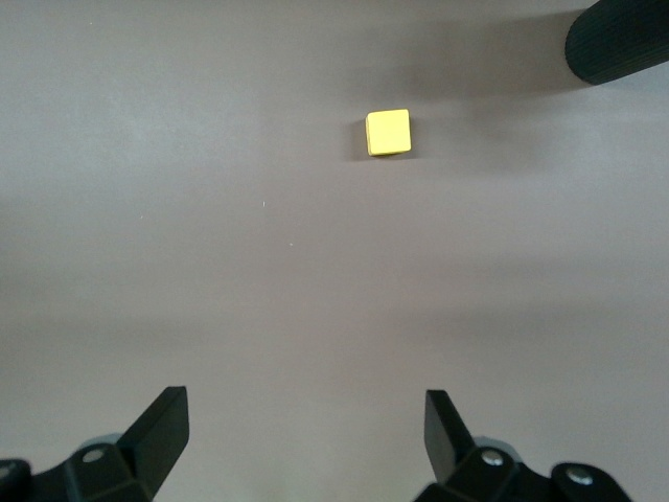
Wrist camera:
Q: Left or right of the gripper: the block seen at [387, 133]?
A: Confirmed: right.
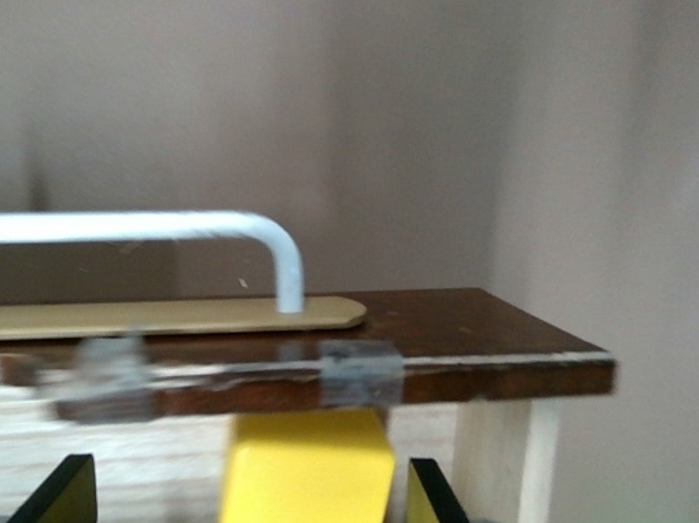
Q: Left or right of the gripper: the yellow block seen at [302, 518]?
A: Confirmed: right.
